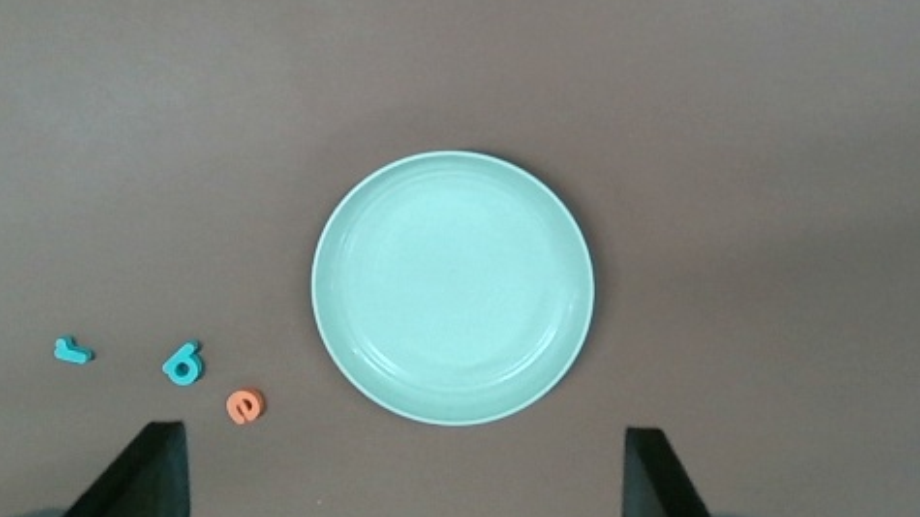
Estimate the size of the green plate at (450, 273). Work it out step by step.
Physical size ~ 19.8 cm
Opposite edges: (312, 288), (593, 288)
Size in pixels = 593 - 312 = 281 px
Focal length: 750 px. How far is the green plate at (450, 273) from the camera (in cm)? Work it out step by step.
Distance = focal length * physical size / size in pixels = 750 * 19.8 / 281 = 52.8 cm
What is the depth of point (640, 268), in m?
0.54
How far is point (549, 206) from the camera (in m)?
0.52
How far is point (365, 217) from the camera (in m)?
0.54
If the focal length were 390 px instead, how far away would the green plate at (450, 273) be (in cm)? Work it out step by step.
Distance = focal length * physical size / size in pixels = 390 * 19.8 / 281 = 27.5 cm
